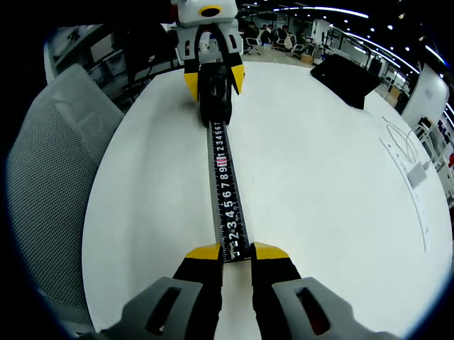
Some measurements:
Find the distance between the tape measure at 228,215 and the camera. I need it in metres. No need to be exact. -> It's 0.13 metres away.
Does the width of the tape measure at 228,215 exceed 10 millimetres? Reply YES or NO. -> YES.
